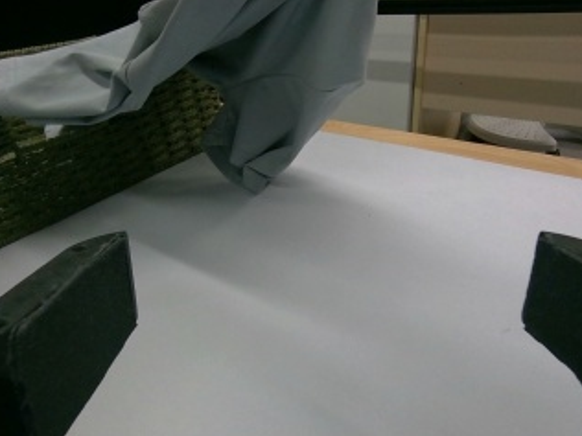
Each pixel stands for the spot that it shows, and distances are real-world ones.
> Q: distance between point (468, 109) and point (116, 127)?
Approx. 4.4 ft.
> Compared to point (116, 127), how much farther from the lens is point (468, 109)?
Approx. 3.3 ft.
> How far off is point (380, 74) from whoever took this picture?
Approx. 4.8 ft.
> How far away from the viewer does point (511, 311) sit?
Approx. 0.8 ft.
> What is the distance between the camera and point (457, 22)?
Approx. 4.2 ft.
